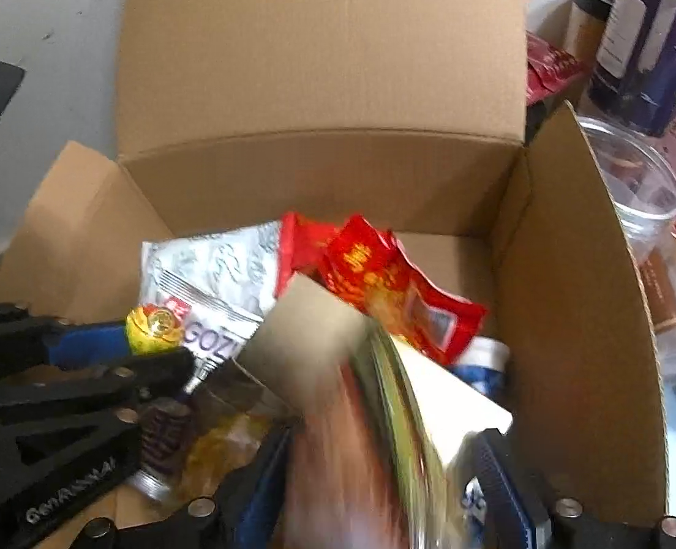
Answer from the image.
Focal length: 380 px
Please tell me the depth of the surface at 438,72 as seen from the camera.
Approximately 15.8 cm.
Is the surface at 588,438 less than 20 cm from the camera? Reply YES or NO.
YES
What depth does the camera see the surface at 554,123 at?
Depth: 13.7 cm.
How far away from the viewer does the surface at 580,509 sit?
Looks like 5.8 cm.
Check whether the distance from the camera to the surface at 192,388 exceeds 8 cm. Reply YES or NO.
YES
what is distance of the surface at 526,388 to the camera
The depth is 15.0 cm.
